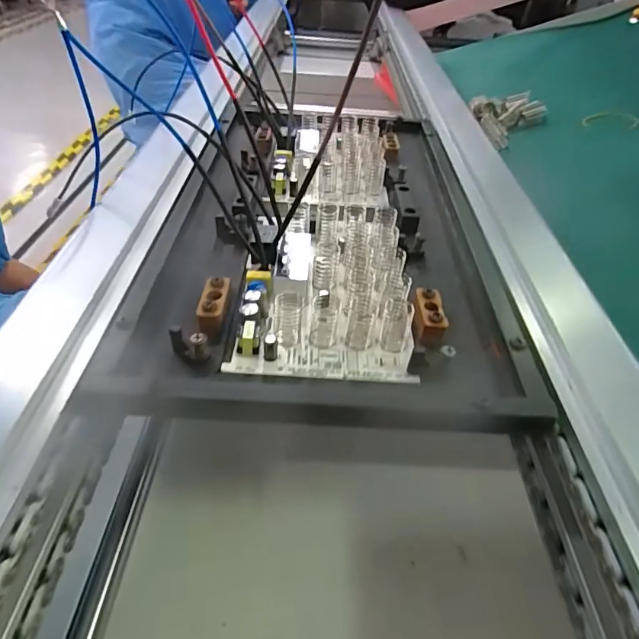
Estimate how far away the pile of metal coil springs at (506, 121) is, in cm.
42.4
